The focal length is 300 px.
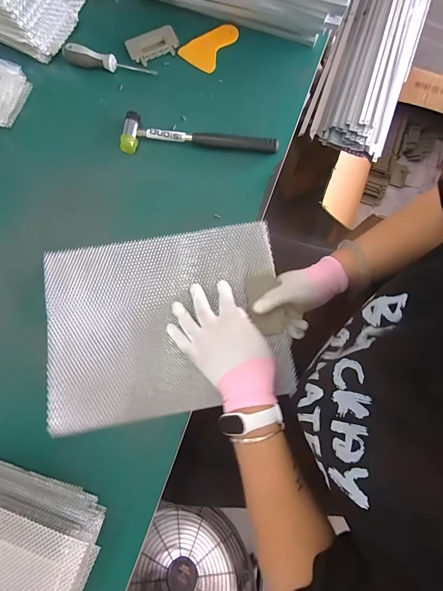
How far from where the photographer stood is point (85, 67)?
0.510m

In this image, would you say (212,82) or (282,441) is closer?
(282,441)

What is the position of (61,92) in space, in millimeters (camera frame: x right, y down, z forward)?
(-271, -344, 514)

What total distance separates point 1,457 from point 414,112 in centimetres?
128.3

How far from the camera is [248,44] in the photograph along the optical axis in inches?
20.43

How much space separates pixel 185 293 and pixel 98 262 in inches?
5.42

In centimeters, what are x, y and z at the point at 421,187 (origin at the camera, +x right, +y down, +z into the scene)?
(64.4, -34.5, 97.4)

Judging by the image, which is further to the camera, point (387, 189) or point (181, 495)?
point (387, 189)

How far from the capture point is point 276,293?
0.416 meters

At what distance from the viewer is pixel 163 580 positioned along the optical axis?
742 mm

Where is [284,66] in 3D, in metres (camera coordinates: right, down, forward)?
(0.104, -0.380, 0.503)

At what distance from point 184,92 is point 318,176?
27.27 inches

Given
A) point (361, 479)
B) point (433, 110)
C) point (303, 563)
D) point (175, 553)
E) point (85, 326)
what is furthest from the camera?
point (433, 110)

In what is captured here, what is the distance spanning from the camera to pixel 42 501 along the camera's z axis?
36.3 centimetres

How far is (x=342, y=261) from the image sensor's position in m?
0.426

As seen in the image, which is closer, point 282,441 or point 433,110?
point 282,441

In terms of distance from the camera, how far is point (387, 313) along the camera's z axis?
28.9cm

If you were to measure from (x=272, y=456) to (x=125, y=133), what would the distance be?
1.639 ft

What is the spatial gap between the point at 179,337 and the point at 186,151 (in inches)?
11.39

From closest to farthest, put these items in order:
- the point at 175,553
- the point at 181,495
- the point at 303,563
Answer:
the point at 303,563, the point at 181,495, the point at 175,553

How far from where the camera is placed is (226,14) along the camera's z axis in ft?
1.671

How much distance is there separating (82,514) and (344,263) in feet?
1.512

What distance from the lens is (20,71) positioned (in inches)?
19.68
